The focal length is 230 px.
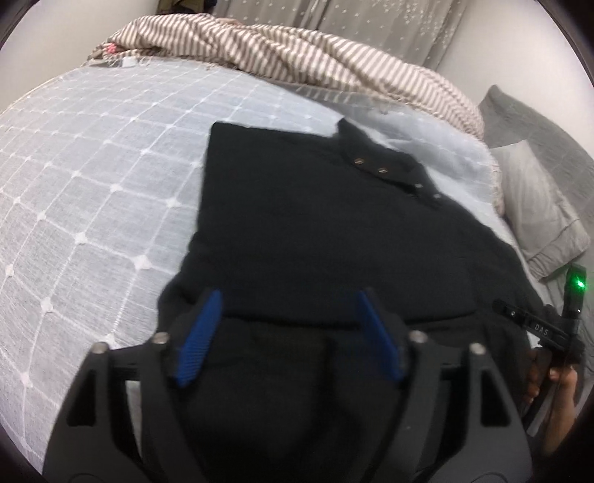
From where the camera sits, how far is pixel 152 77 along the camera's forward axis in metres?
0.378

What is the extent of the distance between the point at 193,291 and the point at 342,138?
0.334 metres

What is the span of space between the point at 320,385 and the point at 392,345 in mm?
76

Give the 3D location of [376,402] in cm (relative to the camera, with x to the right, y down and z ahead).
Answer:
(5.9, 11.5, 11.8)

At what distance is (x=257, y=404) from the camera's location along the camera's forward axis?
0.103m

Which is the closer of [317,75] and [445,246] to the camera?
[445,246]

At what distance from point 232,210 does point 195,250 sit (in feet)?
0.162

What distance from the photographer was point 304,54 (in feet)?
1.583

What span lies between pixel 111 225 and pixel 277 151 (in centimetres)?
20.0

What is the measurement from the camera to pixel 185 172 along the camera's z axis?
0.219 metres

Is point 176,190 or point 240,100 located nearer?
point 176,190

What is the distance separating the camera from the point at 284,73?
49.9 cm

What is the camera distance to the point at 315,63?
484 mm

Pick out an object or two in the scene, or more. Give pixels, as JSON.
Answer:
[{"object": "bed", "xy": [93, 193]}]

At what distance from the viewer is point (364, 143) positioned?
0.374 m

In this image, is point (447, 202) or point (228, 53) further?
point (228, 53)

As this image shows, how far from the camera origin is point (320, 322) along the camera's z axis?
14.9 cm

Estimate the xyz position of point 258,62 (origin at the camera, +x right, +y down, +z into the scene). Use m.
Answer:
(-0.089, -0.484, 0.496)
